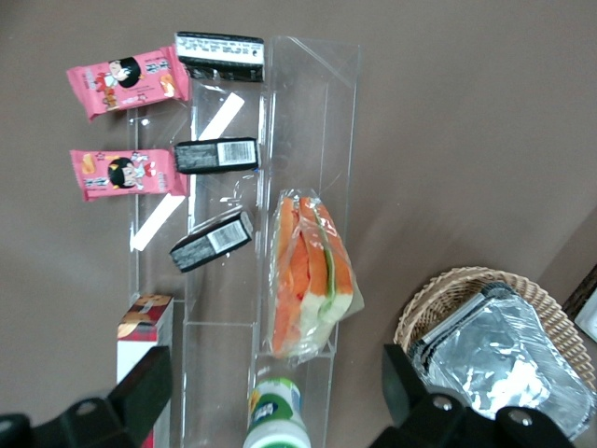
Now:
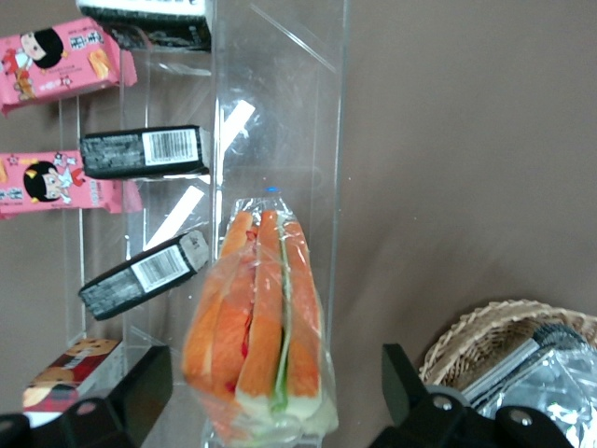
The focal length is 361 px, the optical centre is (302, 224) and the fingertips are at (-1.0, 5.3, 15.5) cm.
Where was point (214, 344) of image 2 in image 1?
[292, 271]
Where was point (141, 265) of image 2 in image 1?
[214, 234]
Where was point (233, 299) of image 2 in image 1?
[298, 249]
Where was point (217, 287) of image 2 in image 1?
[285, 243]
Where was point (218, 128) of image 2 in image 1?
[265, 138]
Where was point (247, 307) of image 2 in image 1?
[306, 253]
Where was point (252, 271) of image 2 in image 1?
[304, 234]
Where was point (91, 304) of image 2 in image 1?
[178, 261]
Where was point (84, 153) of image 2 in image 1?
[177, 156]
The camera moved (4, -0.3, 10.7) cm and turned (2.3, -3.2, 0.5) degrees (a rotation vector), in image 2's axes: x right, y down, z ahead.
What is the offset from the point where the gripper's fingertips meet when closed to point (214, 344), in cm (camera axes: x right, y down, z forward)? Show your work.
Match in image 1: (292, 271)
Lens distortion: small
Corrected for the turn = (292, 271) rotated by (-2.3, 3.2, -0.5) degrees = (313, 286)
Disparity in x = 313 − 214 = 99 px
Pixels from centre = 313 − 302 = 11 px
Depth = (focal length × move right − pixels from centre × move ahead) ÷ disparity = (361 × 4 − 11 × 10.7) ÷ 99 = (1444 − 117.7) ÷ 99 = 1326.3 ÷ 99 = 13.4 cm
Right of the camera = (x − centre x) × depth ÷ focal length = (214 − 302) × 13.4 ÷ 361 = -3.3 cm
Down from the camera = (y − centre y) × depth ÷ focal length = (344 − 224) × 13.4 ÷ 361 = 4.5 cm
Offset = (right, down, depth) − fingertips = (-3.3, 4.5, 13.4) − (-1.0, 5.3, 15.5) = (-2.3, -0.8, -2.1) cm
If I closed now, would that point be between the fingertips? maybe
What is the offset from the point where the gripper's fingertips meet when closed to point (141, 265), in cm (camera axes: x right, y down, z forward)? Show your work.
Match in image 1: (214, 234)
Lens distortion: small
Corrected for the turn = (214, 234) rotated by (-2.3, 3.2, -0.5) degrees = (235, 249)
Disparity in x = 235 − 141 = 94 px
Pixels from centre = 235 − 302 = -67 px
Depth = (focal length × move right − pixels from centre × move ahead) ÷ disparity = (361 × 4 − (-67) × 10.7) ÷ 94 = (1444 − (-716.9)) ÷ 94 = 2160.9 ÷ 94 = 23.0 cm
Right of the camera = (x − centre x) × depth ÷ focal length = (141 − 302) × 23.0 ÷ 361 = -10.3 cm
Down from the camera = (y − centre y) × depth ÷ focal length = (265 − 224) × 23.0 ÷ 361 = 2.6 cm
Offset = (right, down, depth) − fingertips = (-10.3, 2.6, 23.0) − (-1.0, 5.3, 15.5) = (-9.3, -2.7, 7.5) cm
If I closed now, would that point be between the fingertips? no
